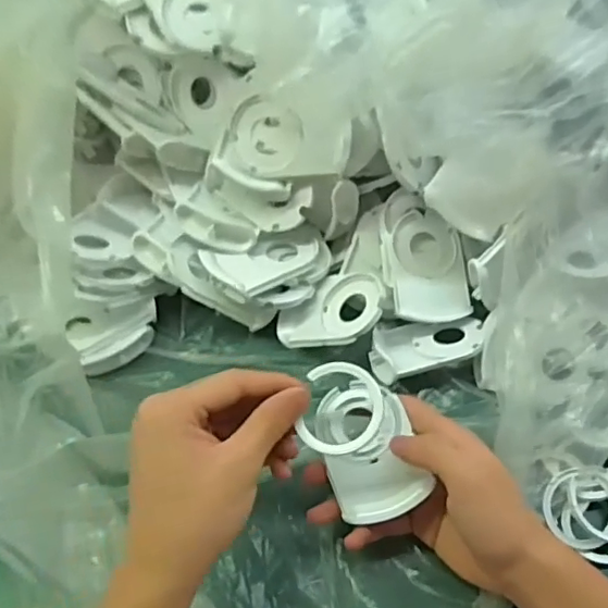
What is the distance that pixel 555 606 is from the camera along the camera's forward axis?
0.967 ft

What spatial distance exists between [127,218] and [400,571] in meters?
0.333

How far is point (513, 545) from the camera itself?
0.298 m

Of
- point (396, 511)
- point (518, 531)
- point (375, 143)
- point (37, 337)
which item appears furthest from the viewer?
point (375, 143)

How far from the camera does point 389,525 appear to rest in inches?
14.11

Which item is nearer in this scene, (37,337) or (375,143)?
(37,337)

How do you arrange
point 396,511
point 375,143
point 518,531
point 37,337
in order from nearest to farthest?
point 518,531, point 396,511, point 37,337, point 375,143

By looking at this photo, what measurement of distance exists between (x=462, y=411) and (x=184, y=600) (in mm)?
224

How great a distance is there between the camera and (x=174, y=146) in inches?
19.49

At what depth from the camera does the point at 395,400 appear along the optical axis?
1.218 ft

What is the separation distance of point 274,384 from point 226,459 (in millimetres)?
50

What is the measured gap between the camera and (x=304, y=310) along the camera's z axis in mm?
471

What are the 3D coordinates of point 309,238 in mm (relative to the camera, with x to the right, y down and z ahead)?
(7, -47, 502)

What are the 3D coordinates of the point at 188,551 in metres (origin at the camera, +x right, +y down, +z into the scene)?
(-0.056, 0.120, 0.293)

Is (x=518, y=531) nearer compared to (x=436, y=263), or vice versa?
(x=518, y=531)

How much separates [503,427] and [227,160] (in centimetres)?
26.7

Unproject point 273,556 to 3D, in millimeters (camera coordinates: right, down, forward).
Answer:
(-20, 161, 378)

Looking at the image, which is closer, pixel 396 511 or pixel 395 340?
pixel 396 511

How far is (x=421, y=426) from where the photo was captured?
362 mm

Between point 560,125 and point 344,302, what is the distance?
0.656ft

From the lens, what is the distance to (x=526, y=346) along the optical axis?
0.380 m

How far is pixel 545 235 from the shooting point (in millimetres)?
398

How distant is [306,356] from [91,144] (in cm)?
24.6
